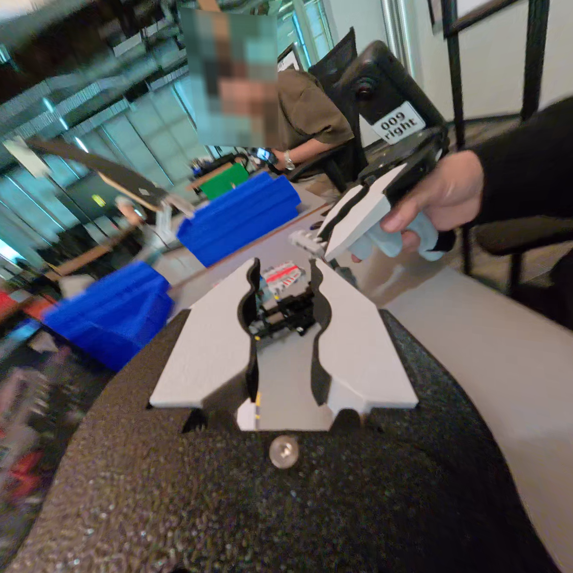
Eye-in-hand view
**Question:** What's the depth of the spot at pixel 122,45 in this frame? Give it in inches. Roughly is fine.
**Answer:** 151

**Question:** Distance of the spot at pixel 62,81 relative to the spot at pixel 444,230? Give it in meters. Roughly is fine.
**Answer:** 6.24

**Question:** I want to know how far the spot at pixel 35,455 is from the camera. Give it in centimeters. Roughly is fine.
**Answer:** 22

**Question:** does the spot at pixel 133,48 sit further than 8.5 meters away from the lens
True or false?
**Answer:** False.

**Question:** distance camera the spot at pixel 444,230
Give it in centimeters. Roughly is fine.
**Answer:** 25

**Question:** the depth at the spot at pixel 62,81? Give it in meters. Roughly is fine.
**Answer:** 3.92

